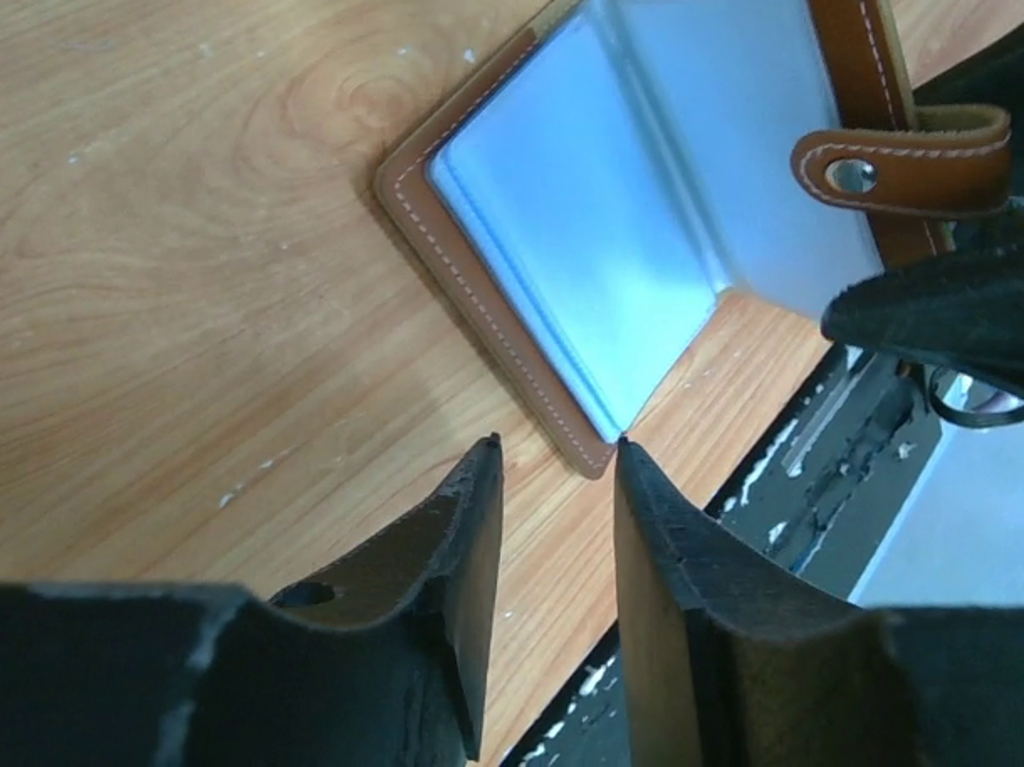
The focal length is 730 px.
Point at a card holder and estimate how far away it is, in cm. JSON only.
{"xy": [635, 175], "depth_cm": 18.6}
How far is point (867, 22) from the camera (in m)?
0.128
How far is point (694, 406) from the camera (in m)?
0.241
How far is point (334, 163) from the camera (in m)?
0.143
